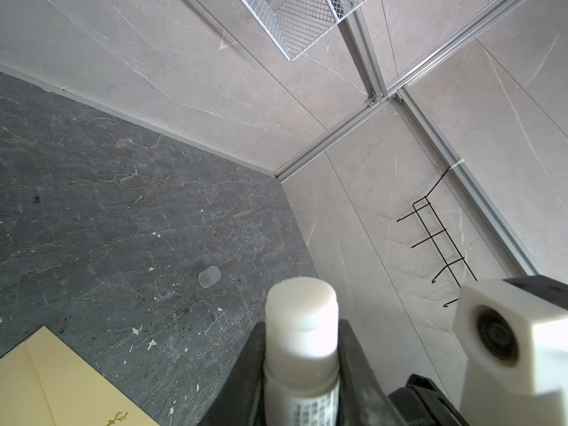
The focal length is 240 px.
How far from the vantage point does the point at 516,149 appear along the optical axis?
0.526 metres

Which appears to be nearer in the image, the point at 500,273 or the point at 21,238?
the point at 21,238

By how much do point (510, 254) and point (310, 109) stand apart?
0.595 metres

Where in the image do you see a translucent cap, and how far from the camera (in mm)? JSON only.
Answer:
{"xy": [208, 277], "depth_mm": 403}

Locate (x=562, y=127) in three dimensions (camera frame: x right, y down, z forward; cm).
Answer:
(64.0, -18.1, 48.3)

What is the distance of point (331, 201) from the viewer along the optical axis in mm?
789

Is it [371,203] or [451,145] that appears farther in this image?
[371,203]

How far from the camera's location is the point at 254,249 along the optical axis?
551 millimetres

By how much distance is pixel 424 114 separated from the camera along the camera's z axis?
625 millimetres

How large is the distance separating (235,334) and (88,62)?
45.6 cm

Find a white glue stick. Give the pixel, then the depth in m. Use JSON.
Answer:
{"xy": [300, 309], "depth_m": 0.069}

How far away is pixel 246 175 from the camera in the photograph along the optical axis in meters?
0.677

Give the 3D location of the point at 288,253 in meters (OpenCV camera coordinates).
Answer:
(0.015, 0.101, 0.653)

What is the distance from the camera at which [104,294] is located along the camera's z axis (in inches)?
11.76

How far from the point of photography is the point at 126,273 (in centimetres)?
32.7

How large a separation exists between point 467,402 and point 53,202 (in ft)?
1.383

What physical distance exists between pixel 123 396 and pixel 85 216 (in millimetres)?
199

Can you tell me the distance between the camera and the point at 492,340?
0.312 ft

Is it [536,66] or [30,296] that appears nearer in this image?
[30,296]
